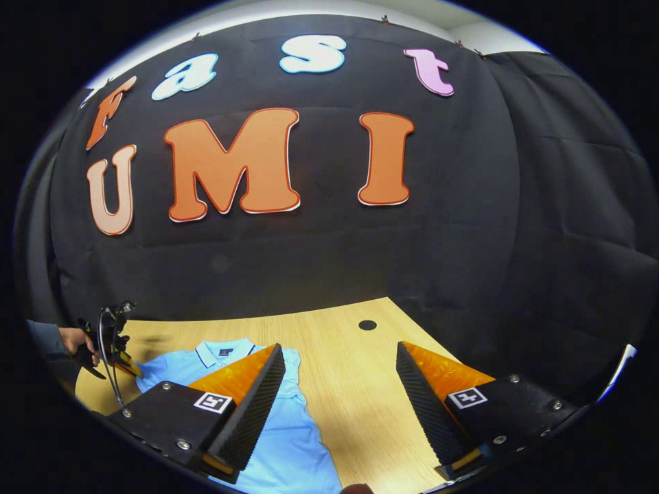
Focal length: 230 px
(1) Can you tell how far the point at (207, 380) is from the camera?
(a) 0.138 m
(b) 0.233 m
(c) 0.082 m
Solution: (c) 0.082 m
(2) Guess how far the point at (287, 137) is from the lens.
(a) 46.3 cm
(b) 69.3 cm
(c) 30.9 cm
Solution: (a) 46.3 cm
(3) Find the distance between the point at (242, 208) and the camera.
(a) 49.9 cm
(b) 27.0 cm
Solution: (a) 49.9 cm
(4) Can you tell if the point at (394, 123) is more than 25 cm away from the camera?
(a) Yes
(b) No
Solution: (a) Yes
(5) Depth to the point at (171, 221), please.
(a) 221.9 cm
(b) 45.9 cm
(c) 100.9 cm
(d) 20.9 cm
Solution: (b) 45.9 cm
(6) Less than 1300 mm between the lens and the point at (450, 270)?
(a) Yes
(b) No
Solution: (a) Yes
